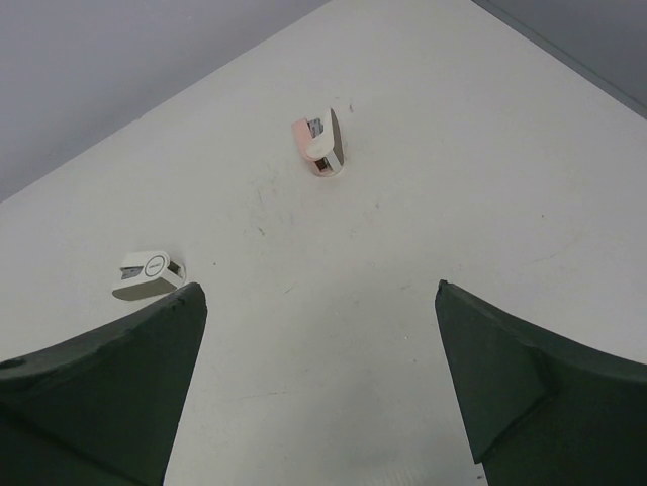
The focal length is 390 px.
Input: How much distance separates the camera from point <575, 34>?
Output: 33.2 cm
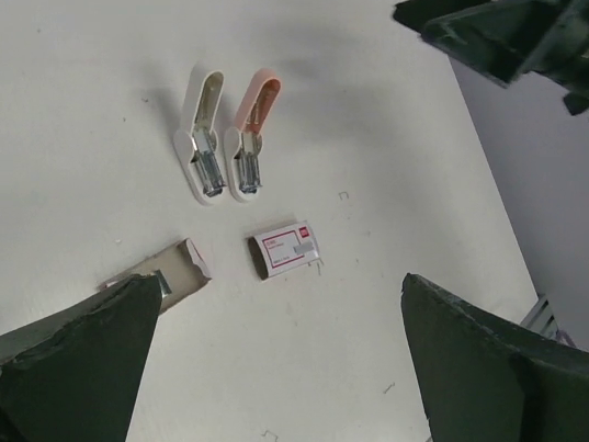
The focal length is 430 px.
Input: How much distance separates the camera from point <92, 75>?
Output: 32.1 cm
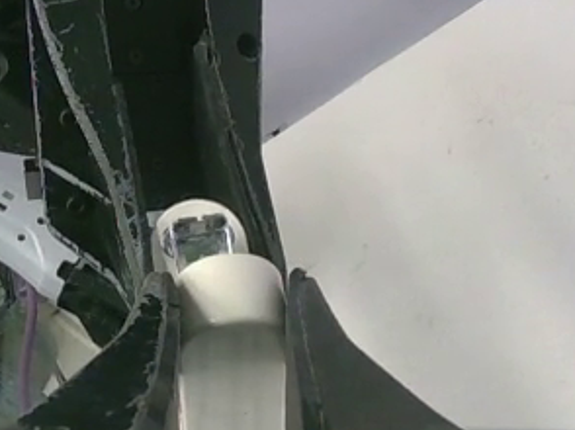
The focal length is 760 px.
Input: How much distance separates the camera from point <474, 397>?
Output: 47.1 cm
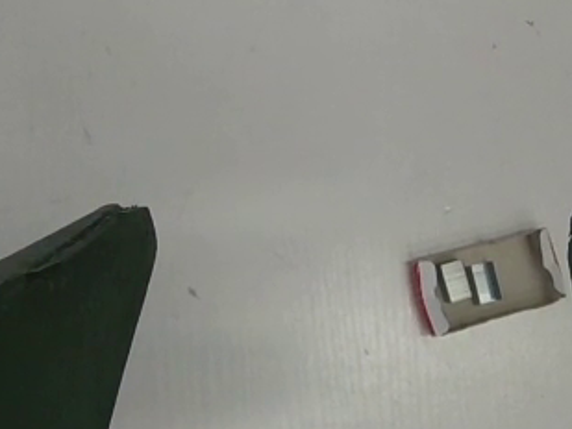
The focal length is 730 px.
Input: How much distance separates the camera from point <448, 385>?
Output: 36.6 cm
